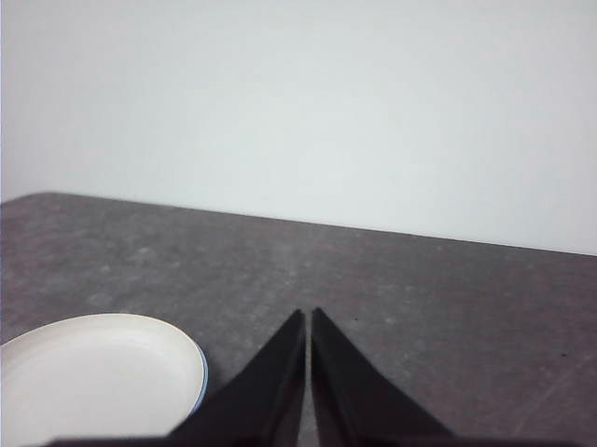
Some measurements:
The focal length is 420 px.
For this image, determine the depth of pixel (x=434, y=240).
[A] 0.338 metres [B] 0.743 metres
B

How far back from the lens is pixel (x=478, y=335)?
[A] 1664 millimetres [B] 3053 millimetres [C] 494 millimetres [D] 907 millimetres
C

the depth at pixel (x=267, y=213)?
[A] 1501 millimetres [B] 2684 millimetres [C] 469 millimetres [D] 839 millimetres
D

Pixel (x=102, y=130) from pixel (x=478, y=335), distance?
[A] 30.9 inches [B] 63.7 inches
A

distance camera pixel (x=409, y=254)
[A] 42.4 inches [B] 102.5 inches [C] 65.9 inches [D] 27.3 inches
D

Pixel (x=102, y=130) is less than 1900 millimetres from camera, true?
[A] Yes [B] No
A

